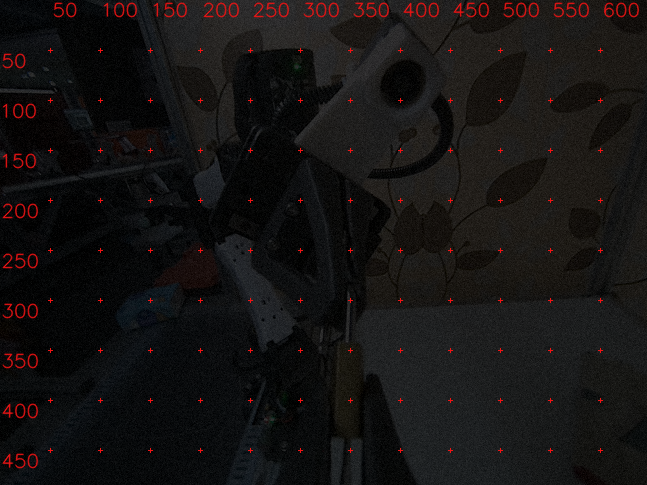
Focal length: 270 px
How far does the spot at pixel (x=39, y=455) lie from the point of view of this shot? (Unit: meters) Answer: 0.536 m.
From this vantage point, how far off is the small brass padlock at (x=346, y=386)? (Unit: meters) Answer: 0.082 m.
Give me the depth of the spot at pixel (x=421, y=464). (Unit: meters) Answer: 0.411 m.
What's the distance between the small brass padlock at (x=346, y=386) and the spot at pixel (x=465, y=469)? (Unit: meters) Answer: 0.464 m.
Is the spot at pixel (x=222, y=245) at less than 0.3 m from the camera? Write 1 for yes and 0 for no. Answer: 0
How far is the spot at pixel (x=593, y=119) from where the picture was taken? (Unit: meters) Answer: 0.543 m.
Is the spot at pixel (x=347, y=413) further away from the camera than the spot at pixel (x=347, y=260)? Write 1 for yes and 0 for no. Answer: 0
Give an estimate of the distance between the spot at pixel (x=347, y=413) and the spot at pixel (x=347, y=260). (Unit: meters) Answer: 0.051 m.
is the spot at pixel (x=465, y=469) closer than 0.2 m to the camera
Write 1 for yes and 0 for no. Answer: 0
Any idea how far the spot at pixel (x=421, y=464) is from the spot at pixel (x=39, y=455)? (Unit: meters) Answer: 0.659 m.
